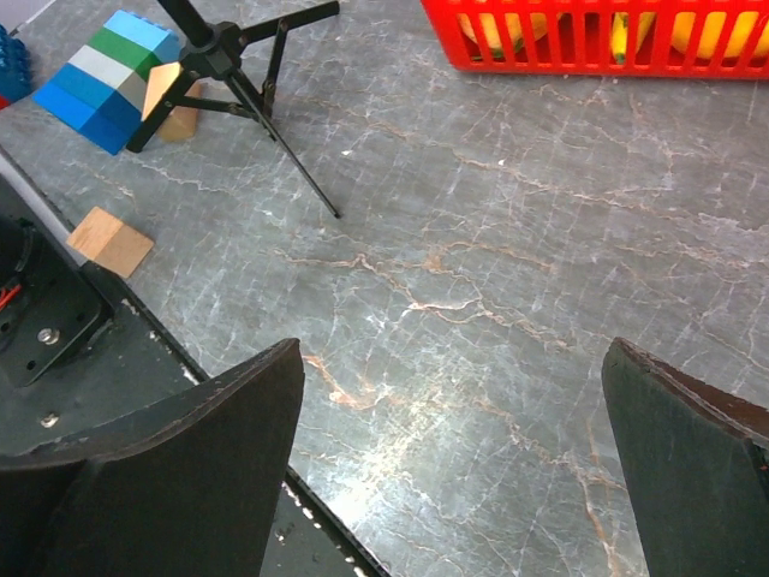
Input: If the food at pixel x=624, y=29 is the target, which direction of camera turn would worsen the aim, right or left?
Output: left
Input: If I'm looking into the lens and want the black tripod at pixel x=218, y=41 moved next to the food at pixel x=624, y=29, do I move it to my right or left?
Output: left
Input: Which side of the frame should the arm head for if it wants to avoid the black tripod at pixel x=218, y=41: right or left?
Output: right
